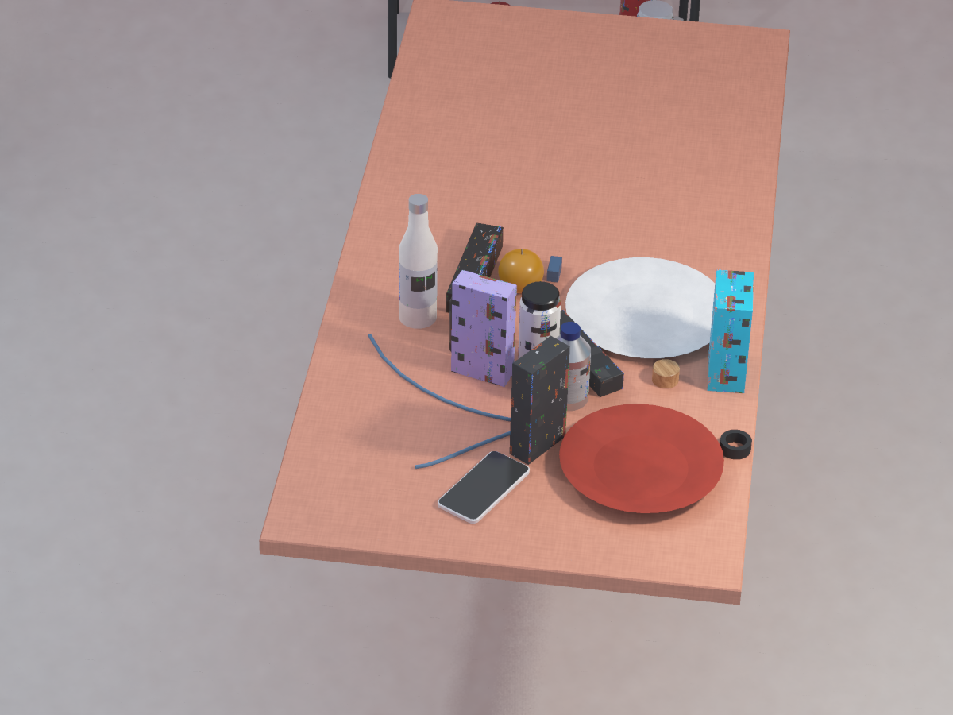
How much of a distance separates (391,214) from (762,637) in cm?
98.3

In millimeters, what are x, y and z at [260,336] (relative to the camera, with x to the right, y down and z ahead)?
(-422, -41, 5429)

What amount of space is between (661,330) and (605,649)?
0.677 m

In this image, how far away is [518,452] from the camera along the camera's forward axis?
414.5 centimetres

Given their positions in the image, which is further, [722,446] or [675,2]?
[675,2]

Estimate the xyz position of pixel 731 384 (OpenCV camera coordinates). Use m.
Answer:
(0.392, 0.041, 4.271)

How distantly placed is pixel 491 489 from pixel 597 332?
40.6 centimetres

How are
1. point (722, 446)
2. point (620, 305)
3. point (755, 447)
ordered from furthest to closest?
point (755, 447) > point (620, 305) > point (722, 446)

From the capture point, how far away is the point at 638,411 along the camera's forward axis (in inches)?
165.98

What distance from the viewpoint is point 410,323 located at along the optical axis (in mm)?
4386

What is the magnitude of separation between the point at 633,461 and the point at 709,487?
13.2 cm

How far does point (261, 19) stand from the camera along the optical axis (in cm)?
631.1

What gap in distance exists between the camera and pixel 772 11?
250.97 inches

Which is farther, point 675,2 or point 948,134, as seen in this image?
point 675,2

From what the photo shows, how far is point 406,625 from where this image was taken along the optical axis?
4821 millimetres

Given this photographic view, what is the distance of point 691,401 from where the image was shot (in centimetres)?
426.4

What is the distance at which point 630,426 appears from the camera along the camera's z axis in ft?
13.788
